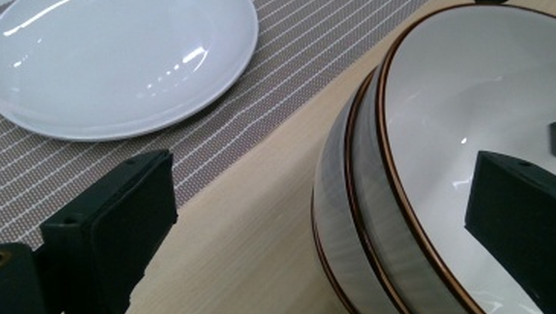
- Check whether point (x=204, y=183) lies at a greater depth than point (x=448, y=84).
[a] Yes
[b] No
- a
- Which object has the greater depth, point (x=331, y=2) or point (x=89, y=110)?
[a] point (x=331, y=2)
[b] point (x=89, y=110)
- a
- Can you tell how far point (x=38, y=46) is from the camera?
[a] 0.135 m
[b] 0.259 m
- b
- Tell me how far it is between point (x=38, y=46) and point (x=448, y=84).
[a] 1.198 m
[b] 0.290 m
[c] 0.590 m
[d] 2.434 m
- b
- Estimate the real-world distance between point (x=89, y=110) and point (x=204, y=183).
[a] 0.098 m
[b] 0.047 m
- a
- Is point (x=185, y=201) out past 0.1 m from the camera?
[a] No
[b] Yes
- b
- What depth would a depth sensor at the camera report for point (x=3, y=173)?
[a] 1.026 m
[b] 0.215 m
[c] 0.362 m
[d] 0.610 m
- b
